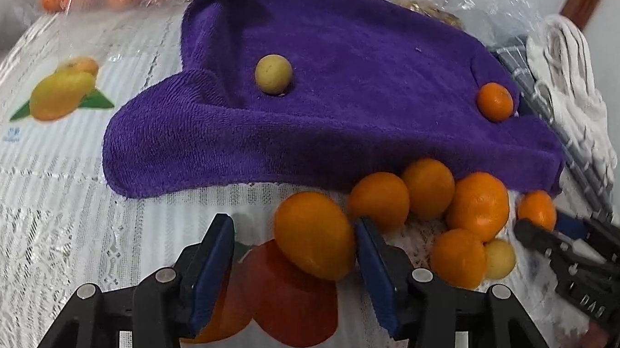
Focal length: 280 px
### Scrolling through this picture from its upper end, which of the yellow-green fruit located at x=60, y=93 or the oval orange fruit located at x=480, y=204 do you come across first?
The yellow-green fruit

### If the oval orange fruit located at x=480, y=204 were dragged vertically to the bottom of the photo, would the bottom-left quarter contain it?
No

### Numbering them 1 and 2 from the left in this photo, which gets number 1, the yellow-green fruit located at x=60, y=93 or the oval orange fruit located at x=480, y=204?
The yellow-green fruit

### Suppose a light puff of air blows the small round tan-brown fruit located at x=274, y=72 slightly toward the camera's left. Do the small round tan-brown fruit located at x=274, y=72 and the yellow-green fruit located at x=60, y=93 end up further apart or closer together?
Closer together

